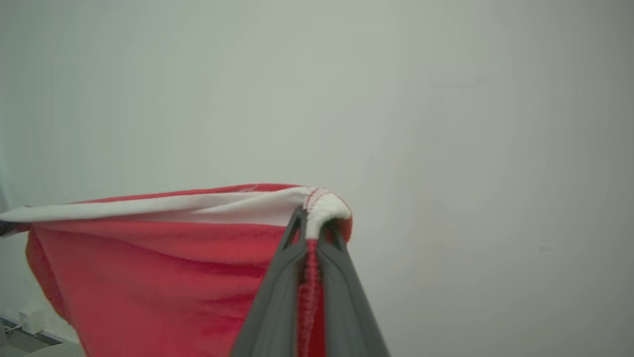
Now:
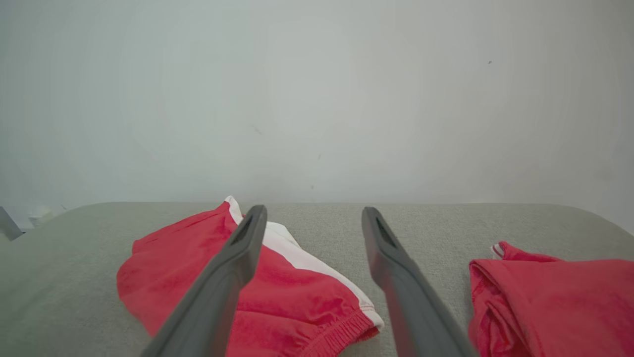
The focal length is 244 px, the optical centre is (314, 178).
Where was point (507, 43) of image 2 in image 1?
[574, 248]
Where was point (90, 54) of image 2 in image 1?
[127, 174]
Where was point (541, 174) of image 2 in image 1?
out of view
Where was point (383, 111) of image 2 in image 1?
[418, 296]
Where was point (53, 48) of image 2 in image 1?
[96, 161]
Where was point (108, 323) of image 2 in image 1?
out of view
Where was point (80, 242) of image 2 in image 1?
out of view
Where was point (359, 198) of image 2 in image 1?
out of view
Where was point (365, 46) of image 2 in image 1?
[402, 224]
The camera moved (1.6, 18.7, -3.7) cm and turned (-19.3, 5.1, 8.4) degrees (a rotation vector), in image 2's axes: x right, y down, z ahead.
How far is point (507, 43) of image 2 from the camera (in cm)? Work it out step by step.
In image 1: (574, 248)
Lens distortion: too large to triangulate
Depth ≈ 46.8 cm
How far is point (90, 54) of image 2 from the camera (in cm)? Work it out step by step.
In image 1: (127, 174)
Lens distortion: too large to triangulate
Depth ≈ 61.2 cm
